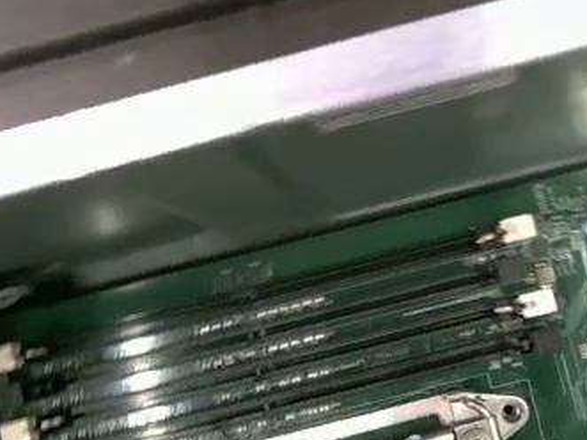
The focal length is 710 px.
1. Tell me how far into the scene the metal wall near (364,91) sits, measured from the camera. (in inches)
2.2 in.
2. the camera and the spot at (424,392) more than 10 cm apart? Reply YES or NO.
YES.
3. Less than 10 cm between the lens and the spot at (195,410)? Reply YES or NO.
NO.
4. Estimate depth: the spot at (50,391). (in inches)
8.2 in.
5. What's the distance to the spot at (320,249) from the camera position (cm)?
20.4 cm.
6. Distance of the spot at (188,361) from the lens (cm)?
20.6 cm.
